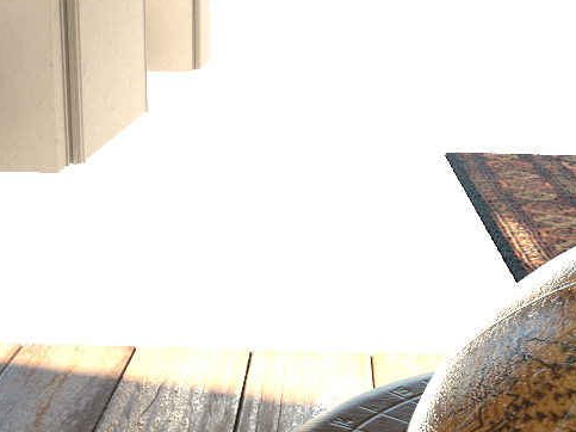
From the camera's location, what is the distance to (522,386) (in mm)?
1088

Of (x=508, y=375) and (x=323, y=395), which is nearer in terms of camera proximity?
(x=508, y=375)

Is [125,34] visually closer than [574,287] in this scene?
No

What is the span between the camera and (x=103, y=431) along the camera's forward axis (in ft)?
12.5

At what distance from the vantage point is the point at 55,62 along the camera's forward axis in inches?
326

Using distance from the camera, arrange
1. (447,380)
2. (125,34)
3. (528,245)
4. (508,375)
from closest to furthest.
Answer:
(508,375), (447,380), (528,245), (125,34)

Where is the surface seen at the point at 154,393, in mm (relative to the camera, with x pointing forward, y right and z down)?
(4151, -525, 697)

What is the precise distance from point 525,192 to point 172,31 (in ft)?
30.1

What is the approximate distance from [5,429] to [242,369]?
1.03 meters

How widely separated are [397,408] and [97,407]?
258cm

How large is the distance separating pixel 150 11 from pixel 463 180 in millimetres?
8790

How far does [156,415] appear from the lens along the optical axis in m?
3.94

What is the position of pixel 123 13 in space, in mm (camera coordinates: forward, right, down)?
(10440, -1597, -1961)

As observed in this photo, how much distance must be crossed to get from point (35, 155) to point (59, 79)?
63 centimetres

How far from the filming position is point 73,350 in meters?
4.60

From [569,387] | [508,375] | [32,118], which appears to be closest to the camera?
[569,387]

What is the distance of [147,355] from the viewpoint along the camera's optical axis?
455 centimetres

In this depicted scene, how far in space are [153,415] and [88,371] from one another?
54 cm

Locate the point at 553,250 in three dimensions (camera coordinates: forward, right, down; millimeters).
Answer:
(6260, 1588, 203)

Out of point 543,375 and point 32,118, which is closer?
point 543,375

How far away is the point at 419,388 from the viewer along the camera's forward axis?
170 cm

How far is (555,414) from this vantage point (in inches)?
40.7

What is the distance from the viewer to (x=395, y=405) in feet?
5.37
